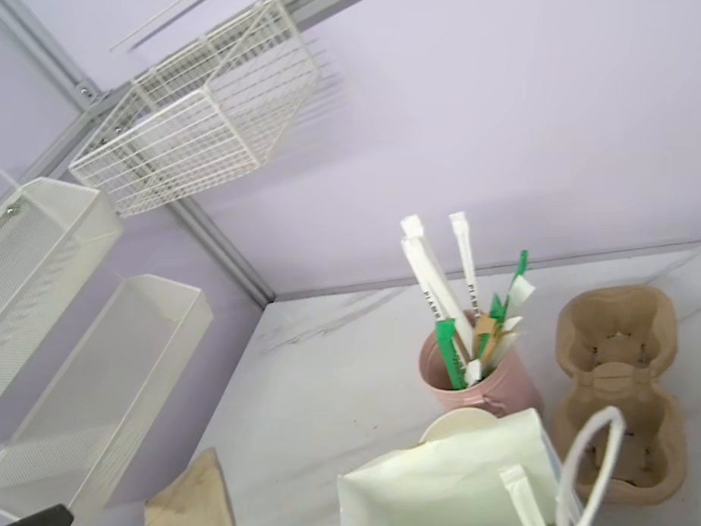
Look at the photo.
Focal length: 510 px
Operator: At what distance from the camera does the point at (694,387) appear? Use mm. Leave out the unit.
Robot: 457
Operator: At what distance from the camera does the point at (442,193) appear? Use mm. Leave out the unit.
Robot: 672
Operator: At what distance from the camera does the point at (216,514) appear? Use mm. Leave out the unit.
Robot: 678
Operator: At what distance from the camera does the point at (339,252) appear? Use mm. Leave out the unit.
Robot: 839
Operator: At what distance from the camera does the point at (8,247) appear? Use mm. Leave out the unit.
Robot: 650
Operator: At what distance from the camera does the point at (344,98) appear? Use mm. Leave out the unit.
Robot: 628
